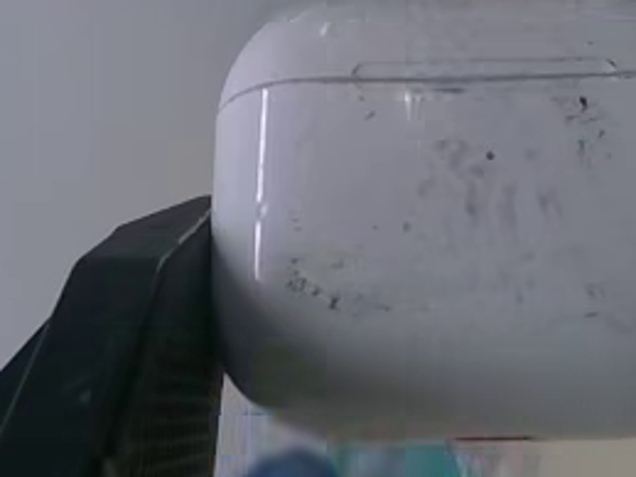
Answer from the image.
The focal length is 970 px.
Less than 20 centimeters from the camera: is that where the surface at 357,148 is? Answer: Yes.
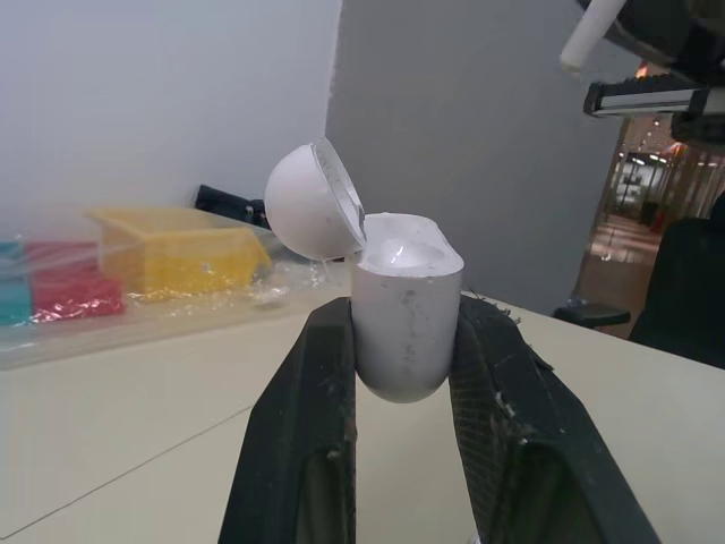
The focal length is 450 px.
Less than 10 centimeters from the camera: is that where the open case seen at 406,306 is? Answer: Yes.
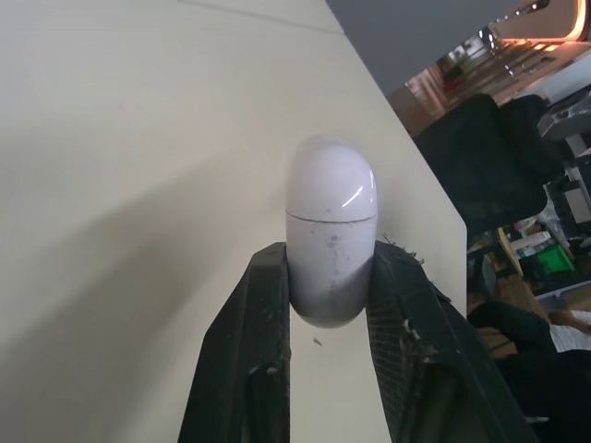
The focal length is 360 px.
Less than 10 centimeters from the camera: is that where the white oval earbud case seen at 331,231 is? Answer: Yes.
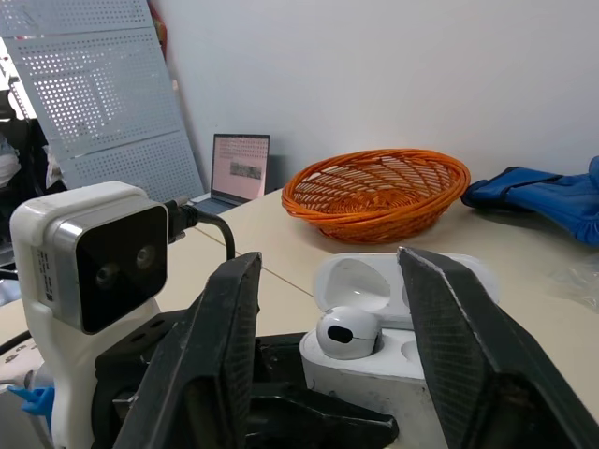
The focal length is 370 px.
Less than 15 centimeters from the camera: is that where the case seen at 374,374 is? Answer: Yes.
